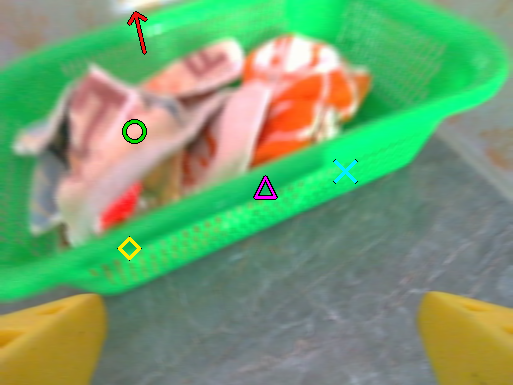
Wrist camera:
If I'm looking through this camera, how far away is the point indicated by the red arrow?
14.8 in.
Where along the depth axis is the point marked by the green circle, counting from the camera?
That's 8.2 in.
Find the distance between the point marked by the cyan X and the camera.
It's 8.7 in away.
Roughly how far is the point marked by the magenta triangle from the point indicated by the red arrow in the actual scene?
Roughly 13.2 in in a straight line.
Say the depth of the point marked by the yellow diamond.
Approximately 6.0 in.
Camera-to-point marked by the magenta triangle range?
Approximately 6.6 in.
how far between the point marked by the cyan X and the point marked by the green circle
Around 5.8 in.
